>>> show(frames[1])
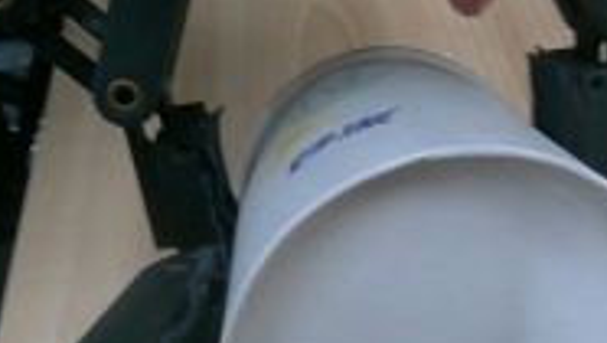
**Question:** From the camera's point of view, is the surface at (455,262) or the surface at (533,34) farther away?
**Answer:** The surface at (533,34) is more distant.

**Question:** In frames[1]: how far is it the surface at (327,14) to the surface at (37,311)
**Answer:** roughly 0.172 m

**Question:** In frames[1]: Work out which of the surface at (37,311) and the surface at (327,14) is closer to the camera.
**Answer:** Should be the surface at (37,311).

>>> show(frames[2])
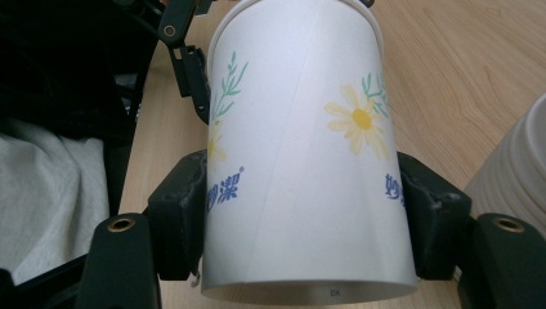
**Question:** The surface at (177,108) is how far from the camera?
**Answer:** The camera is 0.304 m from the surface at (177,108).

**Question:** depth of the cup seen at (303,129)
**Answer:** The depth is 0.061 m.

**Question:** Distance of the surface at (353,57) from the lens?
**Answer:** Depth: 0.071 m.

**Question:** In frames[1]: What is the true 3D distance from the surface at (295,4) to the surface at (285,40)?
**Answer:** Just about 0.024 m.

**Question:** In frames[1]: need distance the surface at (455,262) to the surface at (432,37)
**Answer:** I'd say 0.238 m.

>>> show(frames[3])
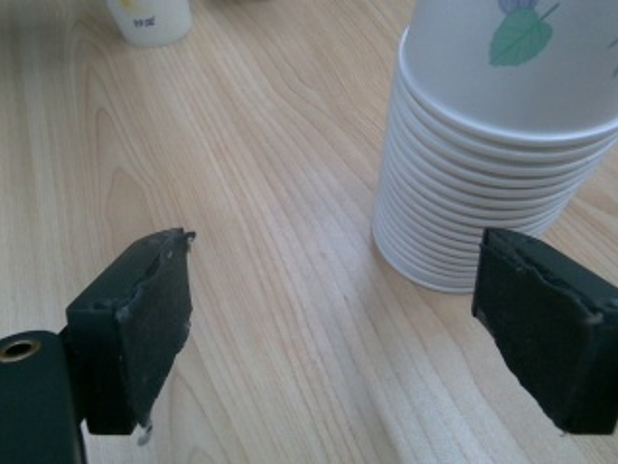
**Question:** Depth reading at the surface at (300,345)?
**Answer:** Roughly 0.180 m.

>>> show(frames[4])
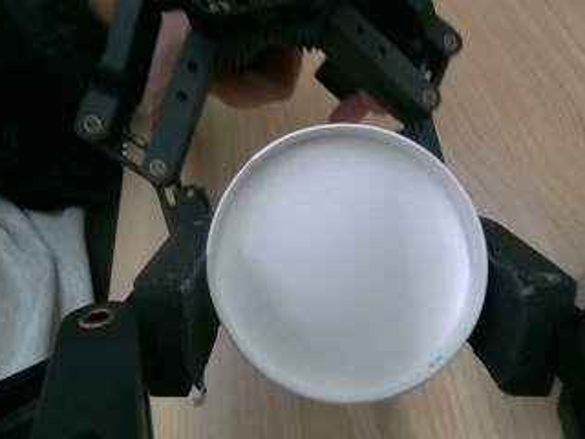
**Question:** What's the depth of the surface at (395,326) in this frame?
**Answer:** 0.076 m.

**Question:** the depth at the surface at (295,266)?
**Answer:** Roughly 0.078 m from the viewpoint.

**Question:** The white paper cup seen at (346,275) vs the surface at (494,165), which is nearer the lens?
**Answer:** The white paper cup seen at (346,275), by the look of it.

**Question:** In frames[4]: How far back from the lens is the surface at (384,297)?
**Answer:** 0.076 m or so.

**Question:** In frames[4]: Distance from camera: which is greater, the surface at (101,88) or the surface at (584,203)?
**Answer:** The surface at (584,203) is deeper.

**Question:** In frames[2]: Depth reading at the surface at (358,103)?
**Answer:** Roughly 0.068 m.

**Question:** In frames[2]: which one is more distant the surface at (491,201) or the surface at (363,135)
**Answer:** Probably the surface at (491,201).

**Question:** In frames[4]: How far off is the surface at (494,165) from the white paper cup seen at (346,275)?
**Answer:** Looks like 0.189 m.

